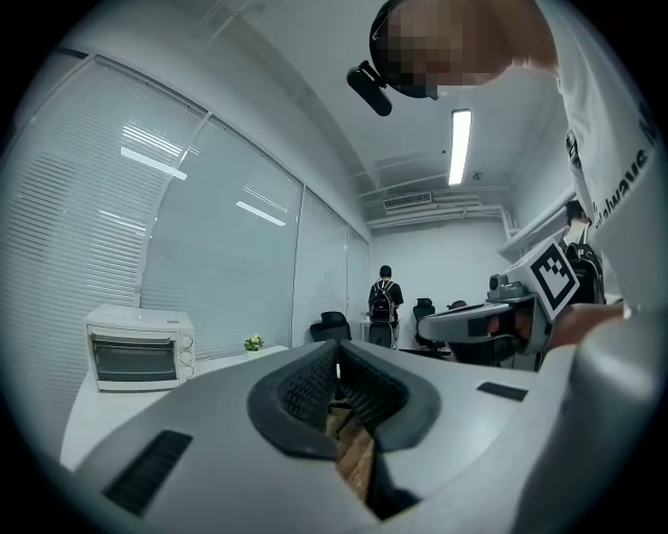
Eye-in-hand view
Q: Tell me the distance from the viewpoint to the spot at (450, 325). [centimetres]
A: 12.8 cm or so.
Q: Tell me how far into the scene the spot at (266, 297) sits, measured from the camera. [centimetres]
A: 110.3 cm, roughly.
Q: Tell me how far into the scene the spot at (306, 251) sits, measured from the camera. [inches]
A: Close to 60.3 in.
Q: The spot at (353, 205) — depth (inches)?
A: Looks like 105.2 in.
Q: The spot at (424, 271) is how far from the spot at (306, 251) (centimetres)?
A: ~247.2 cm
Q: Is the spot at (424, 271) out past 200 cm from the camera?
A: Yes.
